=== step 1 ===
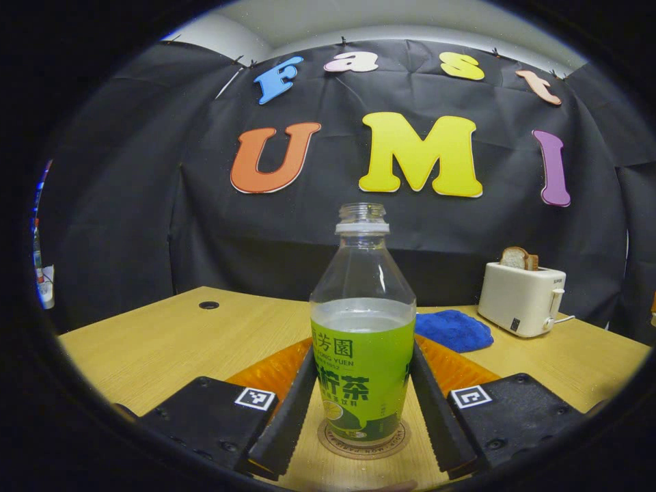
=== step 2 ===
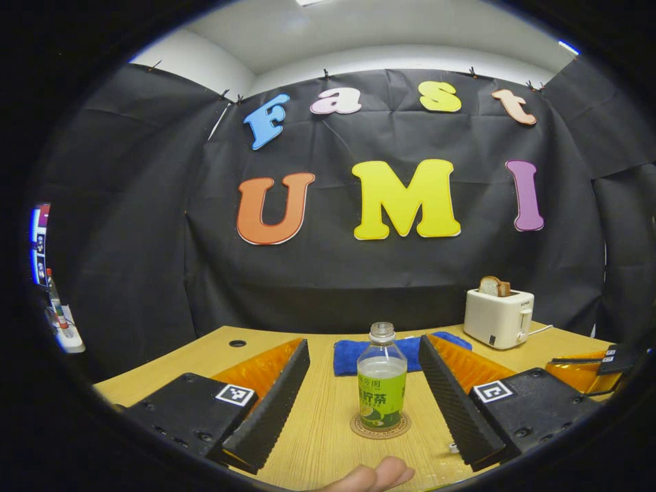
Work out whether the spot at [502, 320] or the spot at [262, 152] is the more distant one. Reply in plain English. It's the spot at [262, 152].
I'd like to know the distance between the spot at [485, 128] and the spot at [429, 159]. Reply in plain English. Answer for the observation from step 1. Estimated: 23.9 centimeters.
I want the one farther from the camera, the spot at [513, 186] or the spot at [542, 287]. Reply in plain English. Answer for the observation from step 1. The spot at [513, 186], it's more distant.
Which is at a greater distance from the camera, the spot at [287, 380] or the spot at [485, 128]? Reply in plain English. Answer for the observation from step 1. The spot at [485, 128] is further away.
